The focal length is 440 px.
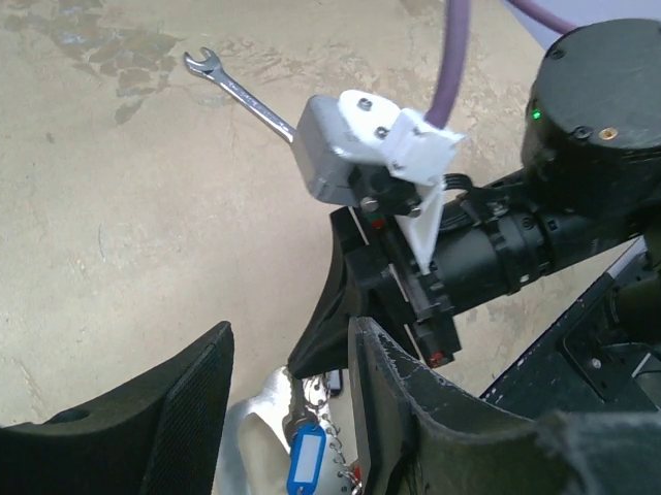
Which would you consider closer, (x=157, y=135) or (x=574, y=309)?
(x=157, y=135)

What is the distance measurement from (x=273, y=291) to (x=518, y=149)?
0.357 m

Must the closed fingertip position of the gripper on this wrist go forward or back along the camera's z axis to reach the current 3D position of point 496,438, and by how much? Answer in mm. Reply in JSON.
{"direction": "back", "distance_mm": 107}

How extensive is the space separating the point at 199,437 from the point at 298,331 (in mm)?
263

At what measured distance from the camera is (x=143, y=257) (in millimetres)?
334

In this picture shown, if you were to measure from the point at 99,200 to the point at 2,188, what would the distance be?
0.218ft

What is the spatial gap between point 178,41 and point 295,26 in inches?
5.29

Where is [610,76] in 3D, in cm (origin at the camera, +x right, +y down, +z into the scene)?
(9.8, -6.0, 15.6)

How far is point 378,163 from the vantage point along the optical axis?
156 millimetres

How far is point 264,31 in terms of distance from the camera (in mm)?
471

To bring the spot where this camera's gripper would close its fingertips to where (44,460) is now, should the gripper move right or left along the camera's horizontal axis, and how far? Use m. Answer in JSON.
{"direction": "left", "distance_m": 0.018}

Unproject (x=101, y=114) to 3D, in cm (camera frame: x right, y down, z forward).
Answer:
(-19.4, -11.2, 37.0)

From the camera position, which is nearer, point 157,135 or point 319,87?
point 157,135

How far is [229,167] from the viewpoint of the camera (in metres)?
0.391

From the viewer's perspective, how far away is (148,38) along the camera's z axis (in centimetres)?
41.7

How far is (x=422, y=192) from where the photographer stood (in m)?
0.164

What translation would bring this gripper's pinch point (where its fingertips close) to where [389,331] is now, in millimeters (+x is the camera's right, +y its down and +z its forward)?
(42, 18, 82)

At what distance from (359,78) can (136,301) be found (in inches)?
13.03

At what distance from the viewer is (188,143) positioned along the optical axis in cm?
38.7

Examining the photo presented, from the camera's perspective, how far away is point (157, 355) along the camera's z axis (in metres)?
0.310

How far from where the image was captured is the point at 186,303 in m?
0.332

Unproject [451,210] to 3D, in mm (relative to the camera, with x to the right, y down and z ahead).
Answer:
(59, -18, 219)

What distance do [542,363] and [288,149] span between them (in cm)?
31.2

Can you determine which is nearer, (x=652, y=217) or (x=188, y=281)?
(x=652, y=217)

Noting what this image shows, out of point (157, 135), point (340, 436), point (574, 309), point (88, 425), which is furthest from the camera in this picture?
point (574, 309)

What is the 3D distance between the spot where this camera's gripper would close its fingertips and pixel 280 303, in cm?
21.1

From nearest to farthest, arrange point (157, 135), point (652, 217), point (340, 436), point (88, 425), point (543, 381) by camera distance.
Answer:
point (88, 425) → point (652, 217) → point (340, 436) → point (157, 135) → point (543, 381)
